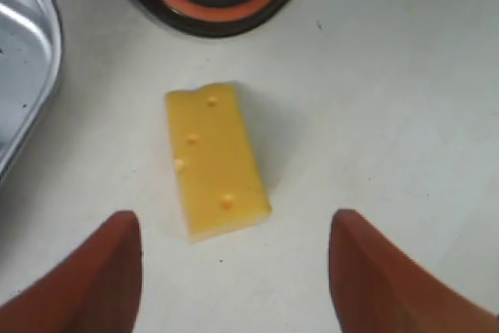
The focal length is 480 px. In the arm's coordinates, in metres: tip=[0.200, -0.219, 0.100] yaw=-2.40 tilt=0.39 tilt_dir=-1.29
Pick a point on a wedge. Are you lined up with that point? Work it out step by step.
Wedge: at (215, 160)
Where the gripper would land: (205, 202)
Error right in the picture ~ 0.006 m
Error up in the picture ~ 0.015 m
Picture right, in the arm's axes = (cos(yaw), sin(yaw)) = (cos(-2.40), sin(-2.40)) = (-0.737, -0.675)
Picture up, in the arm's axes = (-sin(yaw), cos(yaw)) = (0.675, -0.737)
Move = error right * picture right + error up * picture up = 0.006 * (-0.737, -0.675) + 0.015 * (0.675, -0.737) = (0.006, -0.015) m
New position = tip + move = (0.200, -0.219) + (0.006, -0.015) = (0.206, -0.234) m
Length of the move = sqrt(0.006**2 + (-0.015)**2) = 0.016 m
Lined up (within 0.02 m)? 0.016 < 0.02, so yes
